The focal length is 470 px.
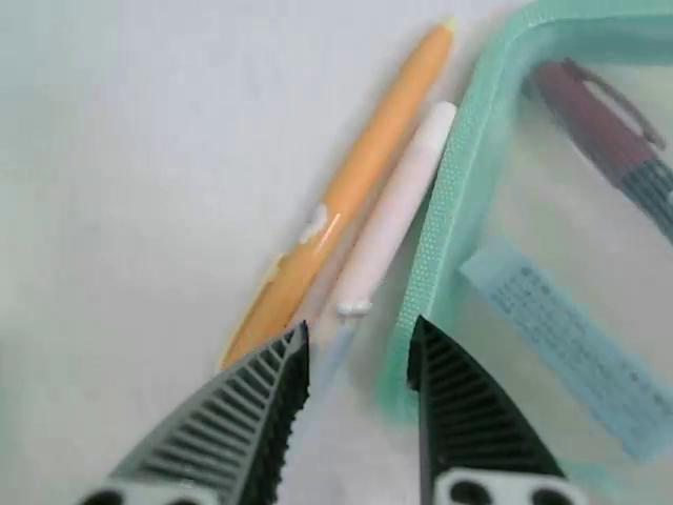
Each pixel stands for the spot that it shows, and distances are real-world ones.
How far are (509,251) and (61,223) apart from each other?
5.80 inches

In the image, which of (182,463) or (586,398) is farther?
(586,398)

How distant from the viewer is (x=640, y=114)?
14.5 centimetres

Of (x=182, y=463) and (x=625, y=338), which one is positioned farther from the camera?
(x=625, y=338)

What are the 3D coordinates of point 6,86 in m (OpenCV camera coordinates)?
(-0.116, -0.059, 0.166)

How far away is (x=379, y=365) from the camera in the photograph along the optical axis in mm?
149

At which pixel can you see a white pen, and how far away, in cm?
(394, 201), 14.5 cm

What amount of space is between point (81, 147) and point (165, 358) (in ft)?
0.252

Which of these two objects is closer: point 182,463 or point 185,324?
point 182,463

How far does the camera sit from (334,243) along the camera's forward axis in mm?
150

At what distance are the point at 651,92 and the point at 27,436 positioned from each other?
22.9 centimetres

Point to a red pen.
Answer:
(599,120)

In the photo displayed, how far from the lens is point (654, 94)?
0.145 meters

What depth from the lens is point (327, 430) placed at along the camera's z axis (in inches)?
5.89

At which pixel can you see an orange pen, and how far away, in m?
(358, 179), 0.147 m

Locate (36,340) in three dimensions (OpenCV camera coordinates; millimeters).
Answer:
(-102, 29, 161)

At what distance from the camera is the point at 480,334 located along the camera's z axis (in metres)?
0.147

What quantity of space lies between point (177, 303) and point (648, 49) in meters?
0.168

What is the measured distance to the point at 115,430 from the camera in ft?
0.514

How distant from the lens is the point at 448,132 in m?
0.147
